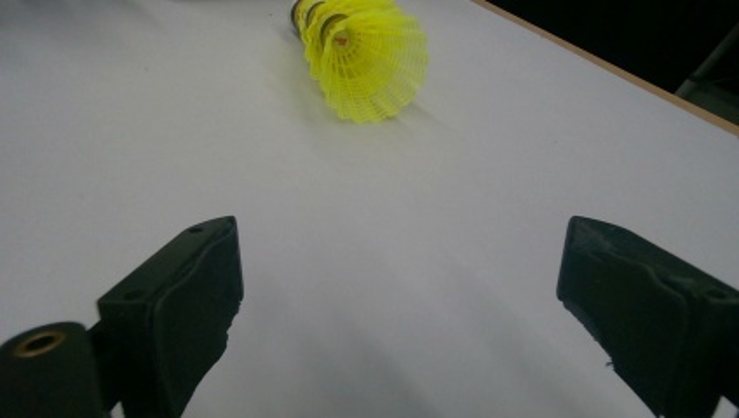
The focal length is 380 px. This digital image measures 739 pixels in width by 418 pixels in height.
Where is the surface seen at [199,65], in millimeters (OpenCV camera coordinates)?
(-107, -91, 238)

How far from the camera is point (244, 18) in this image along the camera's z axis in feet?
0.976

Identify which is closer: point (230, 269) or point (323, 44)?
point (230, 269)

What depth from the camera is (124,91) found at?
207 millimetres

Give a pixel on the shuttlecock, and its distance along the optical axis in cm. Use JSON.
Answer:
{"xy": [365, 54], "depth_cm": 24.1}

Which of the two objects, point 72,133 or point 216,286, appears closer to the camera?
point 216,286

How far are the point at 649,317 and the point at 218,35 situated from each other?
0.295 m

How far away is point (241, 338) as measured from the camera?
0.419ft

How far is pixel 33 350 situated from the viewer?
0.054 metres

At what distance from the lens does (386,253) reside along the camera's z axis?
165 millimetres

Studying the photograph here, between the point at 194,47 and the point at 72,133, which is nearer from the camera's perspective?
the point at 72,133

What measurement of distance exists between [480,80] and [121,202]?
0.260 metres

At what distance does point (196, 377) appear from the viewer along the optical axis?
0.071m

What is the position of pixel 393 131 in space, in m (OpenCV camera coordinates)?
(0.015, -0.047, 0.230)

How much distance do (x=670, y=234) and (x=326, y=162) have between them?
195 mm

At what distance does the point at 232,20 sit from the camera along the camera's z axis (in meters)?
0.292

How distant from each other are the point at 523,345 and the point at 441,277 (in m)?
0.040

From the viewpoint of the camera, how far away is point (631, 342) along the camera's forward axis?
0.073 m
